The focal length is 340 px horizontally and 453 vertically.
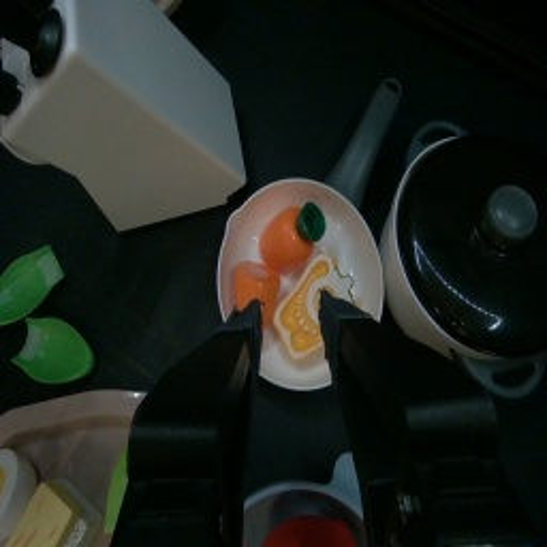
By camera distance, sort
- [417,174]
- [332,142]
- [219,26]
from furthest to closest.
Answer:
[219,26], [332,142], [417,174]

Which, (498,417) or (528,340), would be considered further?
(498,417)

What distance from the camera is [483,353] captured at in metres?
0.201

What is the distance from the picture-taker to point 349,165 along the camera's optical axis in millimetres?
267

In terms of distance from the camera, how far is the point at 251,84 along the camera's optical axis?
318 millimetres

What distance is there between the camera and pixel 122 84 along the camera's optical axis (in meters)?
0.174

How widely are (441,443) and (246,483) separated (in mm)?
198

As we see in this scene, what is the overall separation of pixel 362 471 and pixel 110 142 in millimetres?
189

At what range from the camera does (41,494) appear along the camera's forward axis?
0.212 meters

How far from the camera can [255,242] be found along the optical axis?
0.272m

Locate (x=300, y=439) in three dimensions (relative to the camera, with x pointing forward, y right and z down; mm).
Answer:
(248, 20, 88)

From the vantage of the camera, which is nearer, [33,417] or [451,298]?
[451,298]

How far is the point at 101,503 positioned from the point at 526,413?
0.319 metres

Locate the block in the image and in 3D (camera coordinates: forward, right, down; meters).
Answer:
(127,107), at (0.182, -0.080, -0.071)

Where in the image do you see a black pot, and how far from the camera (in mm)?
(481, 236), 202 mm

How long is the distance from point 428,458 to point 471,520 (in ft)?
0.035

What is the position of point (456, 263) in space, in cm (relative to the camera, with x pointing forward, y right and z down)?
(20.7, 11.3, -0.8)

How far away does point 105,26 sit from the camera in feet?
0.564

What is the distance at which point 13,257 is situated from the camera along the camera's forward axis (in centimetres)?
28.2
